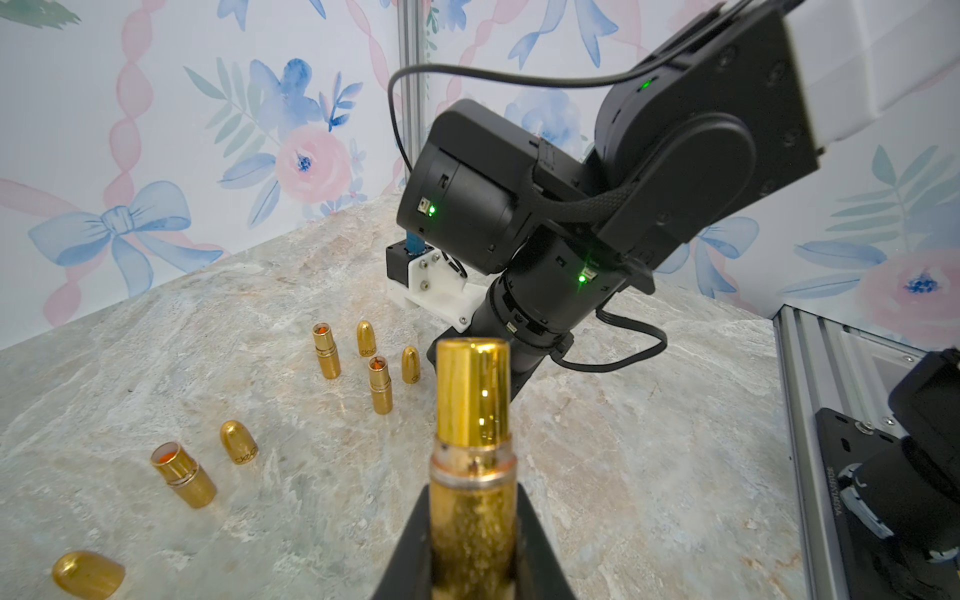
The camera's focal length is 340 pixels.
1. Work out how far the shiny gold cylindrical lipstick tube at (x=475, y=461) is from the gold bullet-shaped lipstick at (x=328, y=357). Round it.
approx. 0.31 m
